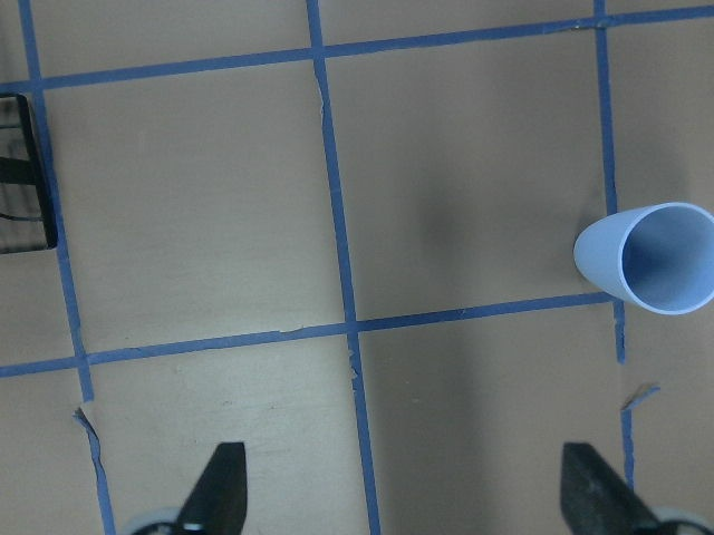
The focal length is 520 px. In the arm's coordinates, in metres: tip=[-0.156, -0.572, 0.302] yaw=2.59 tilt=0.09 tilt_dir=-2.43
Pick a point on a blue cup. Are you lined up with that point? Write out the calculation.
Blue cup: at (648, 255)
Where the gripper would land: (367, 325)
Offset right in the picture ≈ 0.244 m
Offset up in the picture ≈ 0.059 m
Picture right, in the arm's axes = (cos(yaw), sin(yaw)) = (cos(2.59), sin(2.59)) = (-0.852, 0.524)
Picture up, in the arm's axes = (-sin(yaw), cos(yaw)) = (-0.524, -0.852)
Move = offset right × picture right + offset up × picture up = 0.244 × (-0.852, 0.524) + 0.059 × (-0.524, -0.852) = (-0.239, 0.078) m
Goal = tip + move = (-0.156, -0.572) + (-0.239, 0.078) = (-0.395, -0.494) m
Distance to move = √((-0.239)² + 0.078²) = 0.251 m
Lined up (within 0.02 m)? 0.251 ≥ 0.02, so no
